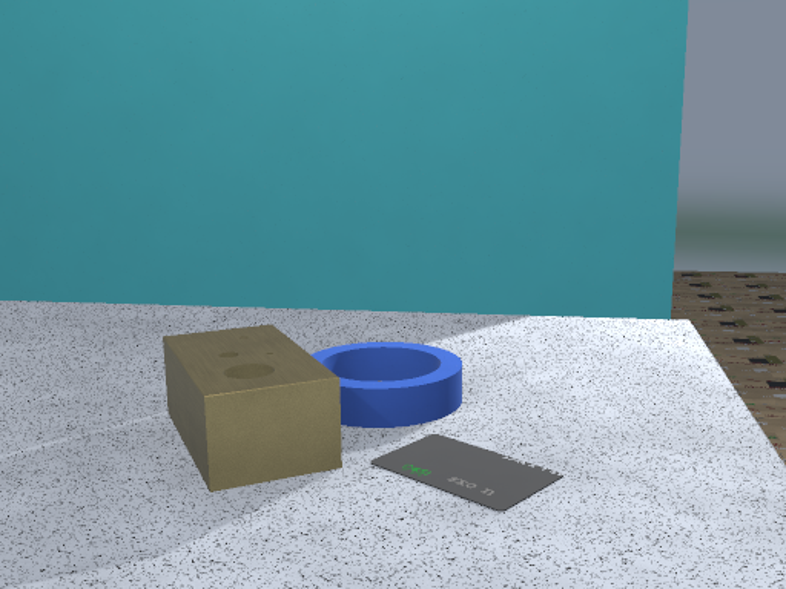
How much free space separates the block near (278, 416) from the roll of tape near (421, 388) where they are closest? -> 1 cm
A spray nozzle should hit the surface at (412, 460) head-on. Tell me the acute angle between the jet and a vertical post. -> 0°
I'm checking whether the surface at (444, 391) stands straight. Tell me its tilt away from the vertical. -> 0°
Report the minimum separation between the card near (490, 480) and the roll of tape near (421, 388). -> 2 cm
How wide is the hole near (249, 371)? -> 3 cm
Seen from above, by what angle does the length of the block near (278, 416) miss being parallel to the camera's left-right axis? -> 66°
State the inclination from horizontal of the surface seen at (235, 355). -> 3°
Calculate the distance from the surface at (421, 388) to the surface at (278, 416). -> 11 cm
